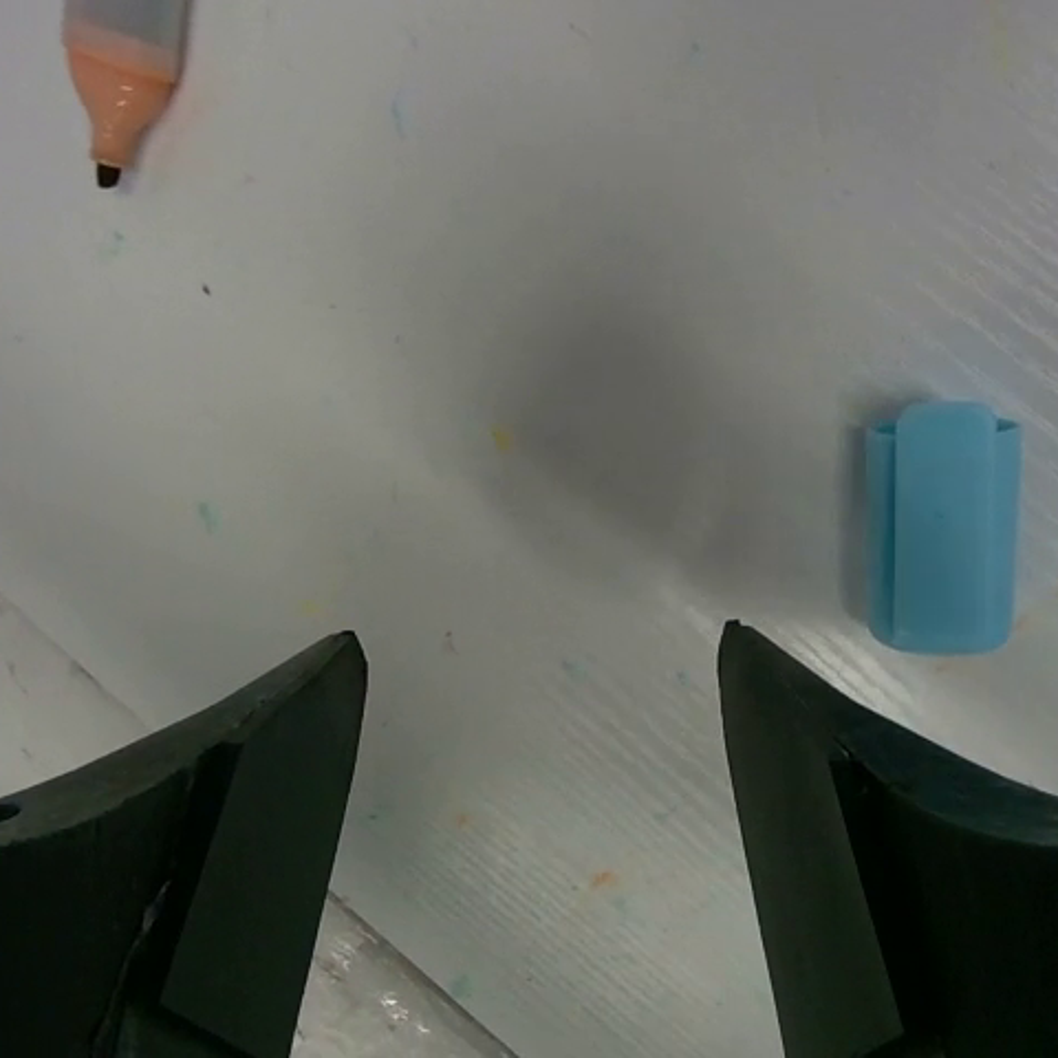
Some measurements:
Input: Compute the norm of the vector from the highlighter near [122, 45] to the small blue cap near [942, 463]. (Unit: cm) Round it.
Output: about 17 cm
Input: What is the length of the small blue cap near [942, 463] at its widest or tallest, whichever is longer in cm? Round it.
Output: about 4 cm
Input: The highlighter near [122, 45] and the small blue cap near [942, 463]: which of them is farther from the lens?
Output: the highlighter
